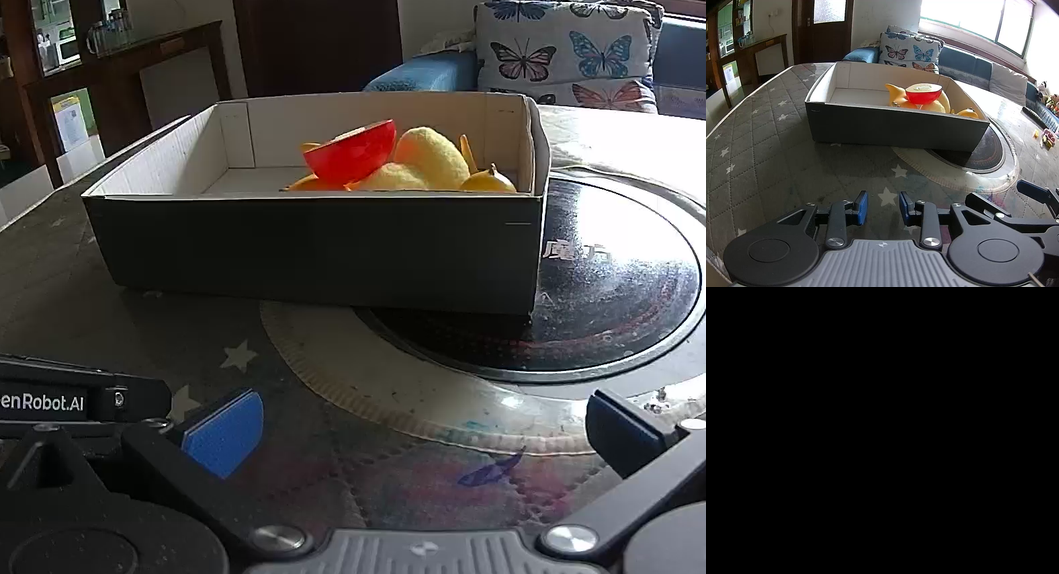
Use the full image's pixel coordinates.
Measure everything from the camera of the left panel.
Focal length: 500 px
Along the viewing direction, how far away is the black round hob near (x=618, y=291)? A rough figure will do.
10 inches

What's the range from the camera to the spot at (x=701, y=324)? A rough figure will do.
9 inches

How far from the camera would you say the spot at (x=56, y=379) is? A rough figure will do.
5 inches

